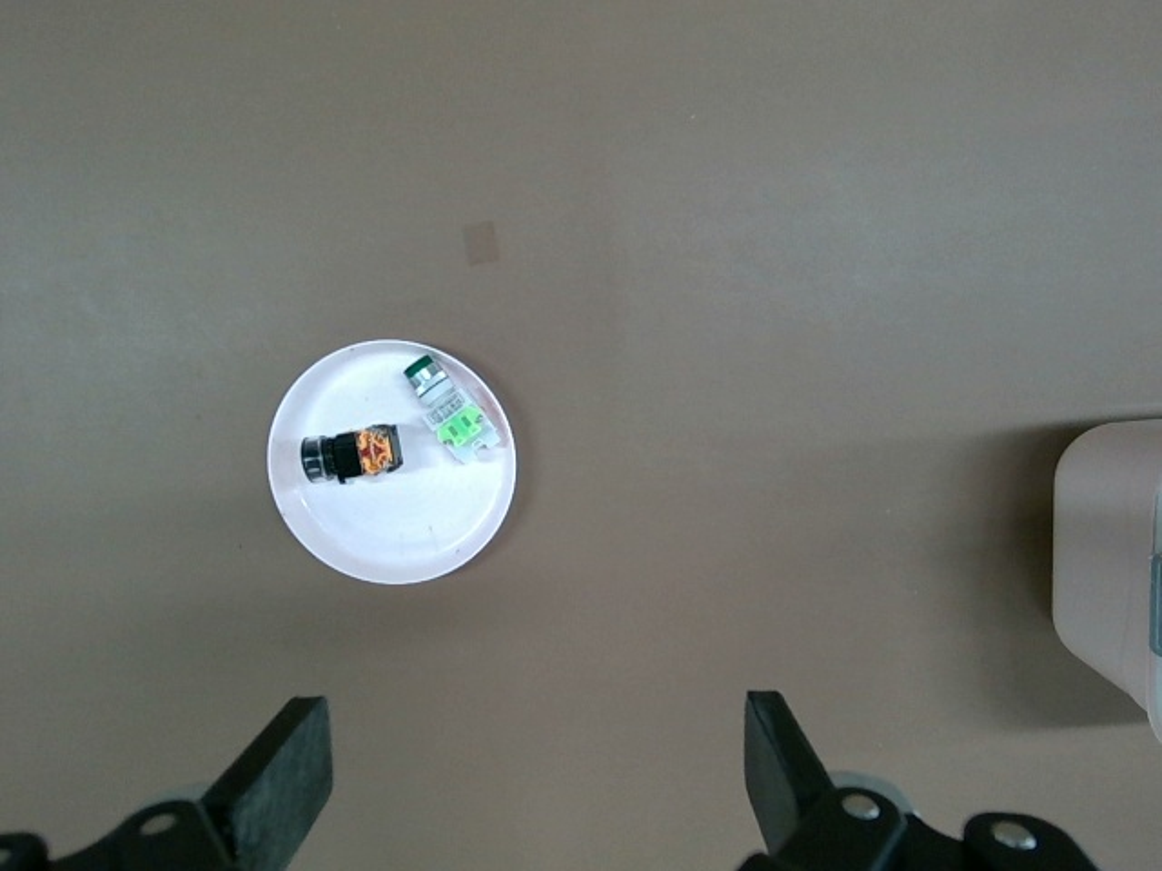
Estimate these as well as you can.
[request] What's the depth of the orange switch at column 354, row 454 in this frame, in mm? Just the number.
[reply] 511
[request] width of the small white plate at column 400, row 541, in mm? Just the number.
[reply] 187
[request] What's the distance to the white lidded box at column 1112, row 545 from the camera position, in mm? Just the number.
[reply] 477
[request] From where this photo was taken, how far away is the small white plate at column 400, row 541, in mm? Just the number.
[reply] 549
